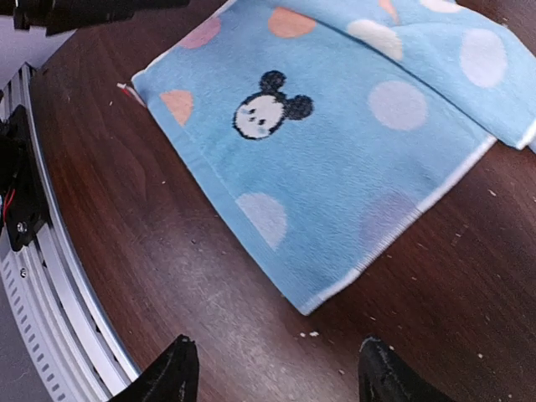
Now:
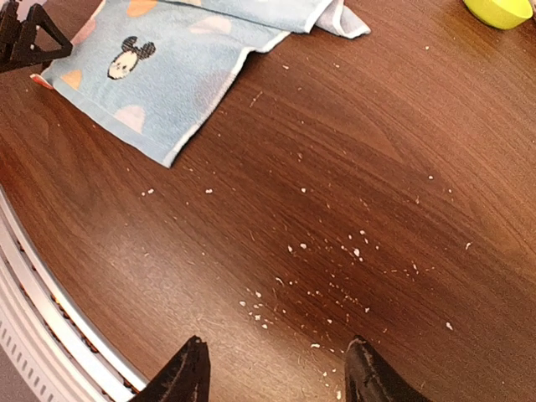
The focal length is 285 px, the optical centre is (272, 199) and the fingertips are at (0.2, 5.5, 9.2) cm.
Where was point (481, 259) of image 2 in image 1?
out of view
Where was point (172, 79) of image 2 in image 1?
[332, 177]
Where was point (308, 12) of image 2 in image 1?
[525, 124]
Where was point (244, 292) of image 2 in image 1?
out of view
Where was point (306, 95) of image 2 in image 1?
[507, 240]
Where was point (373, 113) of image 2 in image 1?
out of view
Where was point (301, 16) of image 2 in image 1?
[517, 126]
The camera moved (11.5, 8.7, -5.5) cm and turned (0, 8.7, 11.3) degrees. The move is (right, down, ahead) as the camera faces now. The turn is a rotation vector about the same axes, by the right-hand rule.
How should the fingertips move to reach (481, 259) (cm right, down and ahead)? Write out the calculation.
Same point in image 1: out of view, so can't triangulate
Depth by eye ≈ 19.4 cm
Right of the camera ≈ 17.9 cm
Down from the camera ≈ 5.1 cm
From the fingertips = (right, down, depth) - fingertips = (17.9, 5.1, 19.4) - (0.2, 5.5, 9.2) = (17.7, -0.4, 10.2) cm
If I closed now, would that point be between the fingertips? no
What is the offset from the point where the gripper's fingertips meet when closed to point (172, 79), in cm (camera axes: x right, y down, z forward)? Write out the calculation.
Same point in image 1: (332, 177)
Lens distortion: too large to triangulate
Depth by eye ≈ 24.0 cm
Right of the camera ≈ -9.4 cm
Down from the camera ≈ -11.2 cm
From the fingertips = (right, down, depth) - fingertips = (-9.4, -11.2, 24.0) - (0.2, 5.5, 9.2) = (-9.6, -16.7, 14.8) cm
If I closed now, would that point be between the fingertips? no
